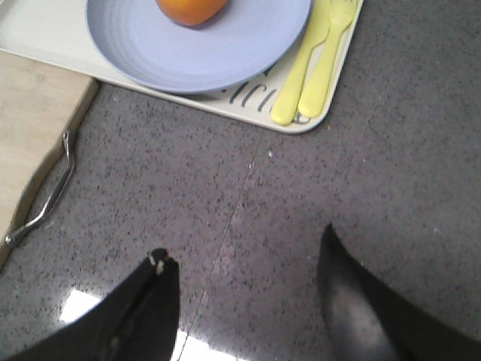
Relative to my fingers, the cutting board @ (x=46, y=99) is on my left.
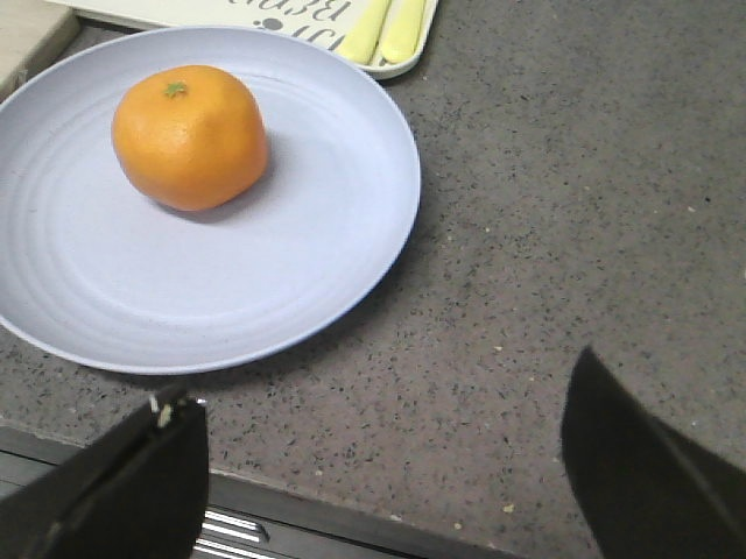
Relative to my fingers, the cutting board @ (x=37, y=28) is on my left.
